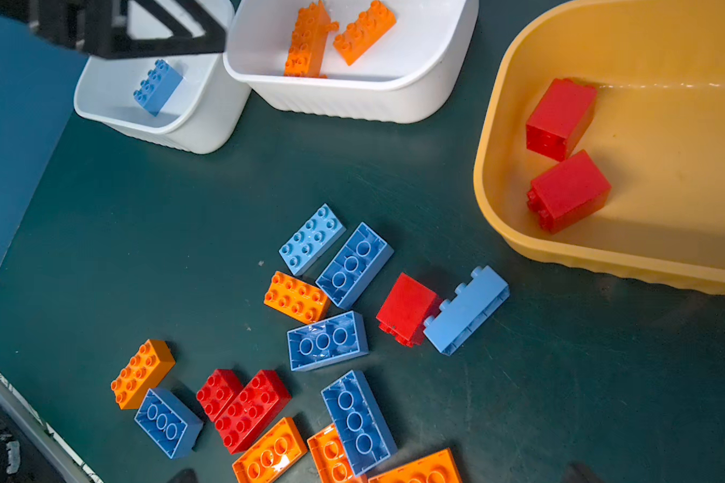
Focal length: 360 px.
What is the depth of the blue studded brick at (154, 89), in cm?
45.6
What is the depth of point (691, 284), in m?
0.222
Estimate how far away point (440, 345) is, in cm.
25.6
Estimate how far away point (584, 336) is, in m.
0.252
